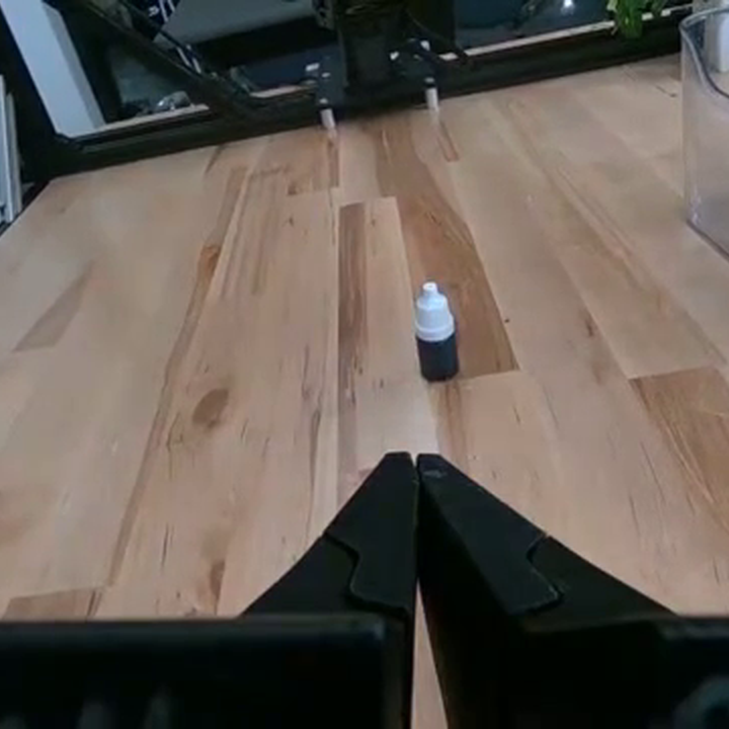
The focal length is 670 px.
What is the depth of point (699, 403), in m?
0.276
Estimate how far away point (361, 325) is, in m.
0.373
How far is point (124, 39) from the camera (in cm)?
70.6
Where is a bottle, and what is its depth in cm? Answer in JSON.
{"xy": [434, 320], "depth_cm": 30.2}
